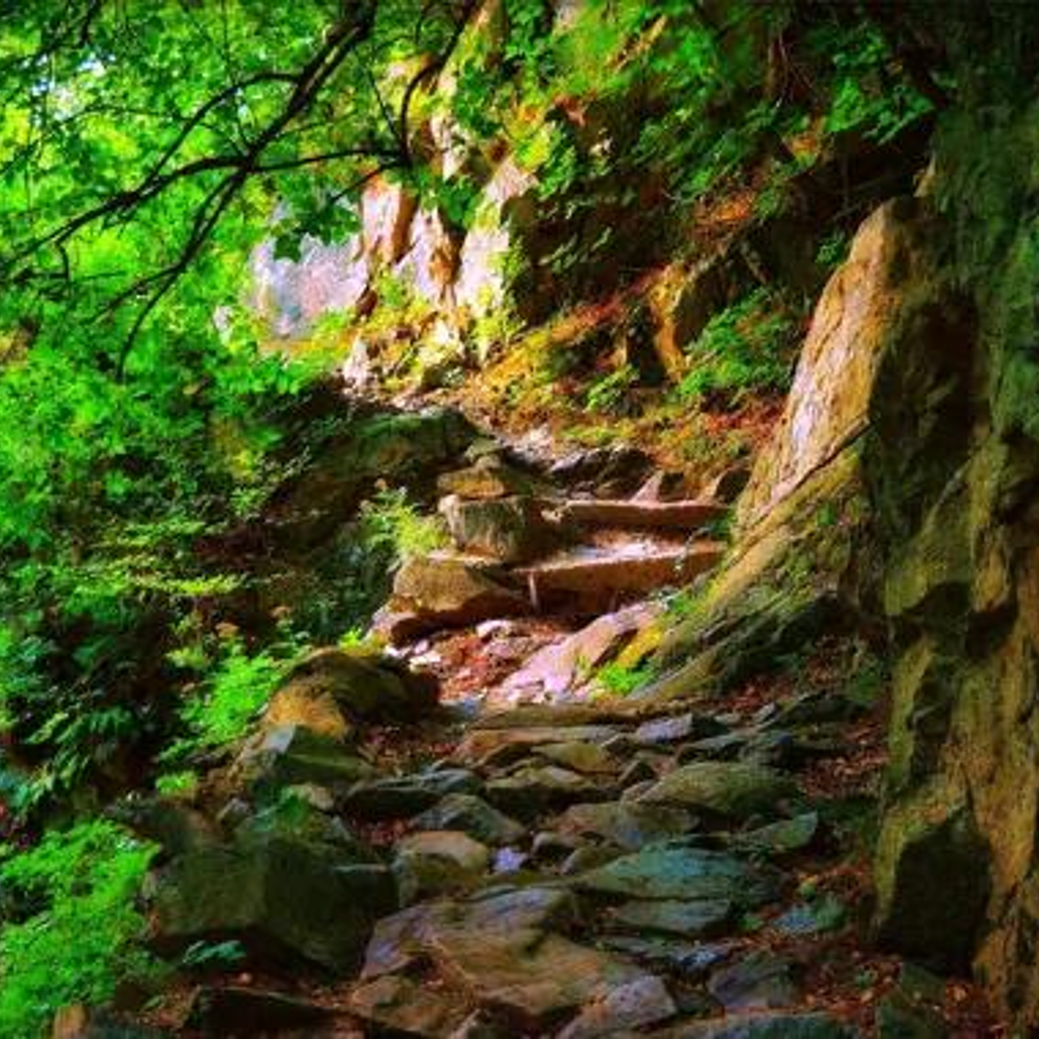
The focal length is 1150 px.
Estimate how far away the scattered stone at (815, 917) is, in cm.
451.6
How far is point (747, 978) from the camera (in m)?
4.078
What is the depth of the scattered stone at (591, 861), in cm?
546.1
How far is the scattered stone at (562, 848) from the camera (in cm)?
567.6
